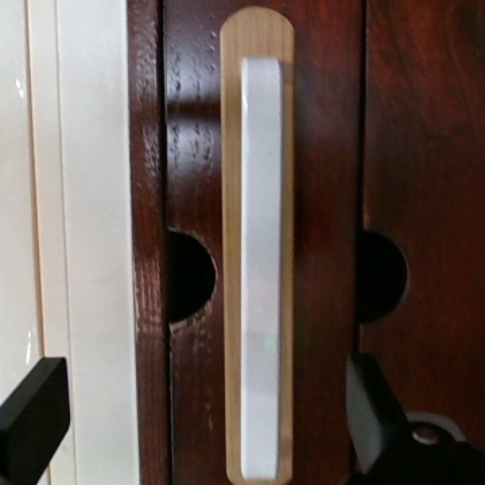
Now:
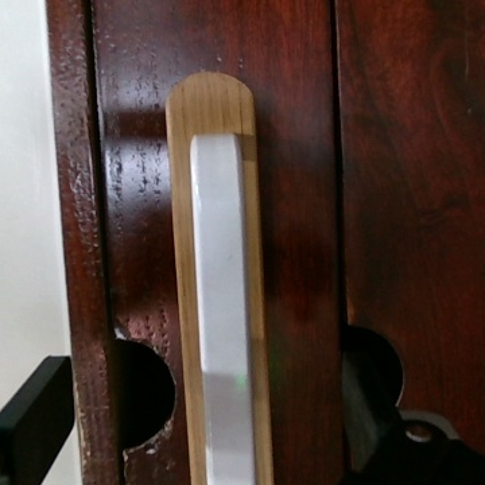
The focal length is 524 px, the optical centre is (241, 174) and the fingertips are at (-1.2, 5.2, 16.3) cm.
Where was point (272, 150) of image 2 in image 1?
[307, 77]
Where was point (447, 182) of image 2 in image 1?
[456, 112]
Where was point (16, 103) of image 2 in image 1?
[97, 27]
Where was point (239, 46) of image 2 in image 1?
out of view
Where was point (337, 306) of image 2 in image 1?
[355, 213]
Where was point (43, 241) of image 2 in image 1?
[114, 141]
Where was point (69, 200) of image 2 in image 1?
[136, 111]
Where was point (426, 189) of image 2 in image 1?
[437, 117]
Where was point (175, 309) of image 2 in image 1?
[219, 206]
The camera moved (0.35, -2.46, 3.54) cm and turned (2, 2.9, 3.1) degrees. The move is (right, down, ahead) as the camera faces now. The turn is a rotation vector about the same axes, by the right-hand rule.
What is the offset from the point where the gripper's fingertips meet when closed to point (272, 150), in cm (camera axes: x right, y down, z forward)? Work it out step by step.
Match in image 1: (307, 77)
Lens distortion: small
Corrected for the turn = (307, 77) rotated by (-2, -2.9, -3.1) degrees = (275, 94)
Disparity in y = 94 - 150 = -56 px
Pixels from centre = 94 - 174 = -80 px
Depth = (focal length * move down - pixels from centre * move ahead) / disparity = (524 * (-2.46) - (-80) * 3.54) / (-56) = (-1289.04 - (-283.2)) / (-56) = -1005.84 / (-56) = 18.0 cm
Right of the camera = (x - centre x) * depth / focal length = (272 - 241) * 18.0 / 524 = 1.1 cm
Down from the camera = (y - centre y) * depth / focal length = (150 - 174) * 18.0 / 524 = -0.8 cm
Offset = (right, down, depth) - fingertips = (1.1, -0.8, 18.0) - (-1.2, 5.2, 16.3) = (2.3, -6.0, 1.7) cm
If I closed now, would that point be between the fingertips? no
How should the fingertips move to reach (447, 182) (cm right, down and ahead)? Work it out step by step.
Match in image 1: (456, 112)
Lens distortion: small
Corrected for the turn = (456, 112) rotated by (-2, -2.9, -3.1) degrees = (422, 121)
Disparity in y = 121 - 182 = -61 px
Pixels from centre = 121 - 174 = -53 px
Depth = (focal length * move down - pixels from centre * move ahead) / disparity = (524 * (-2.46) - (-53) * 3.54) / (-61) = (-1289.04 - (-187.62)) / (-61) = -1101.42 / (-61) = 18.1 cm
Right of the camera = (x - centre x) * depth / focal length = (447 - 241) * 18.1 / 524 = 7.1 cm
Down from the camera = (y - centre y) * depth / focal length = (182 - 174) * 18.1 / 524 = 0.3 cm
Offset = (right, down, depth) - fingertips = (7.1, 0.3, 18.1) - (-1.2, 5.2, 16.3) = (8.3, -4.9, 1.8) cm
If I closed now, would that point be between the fingertips? no
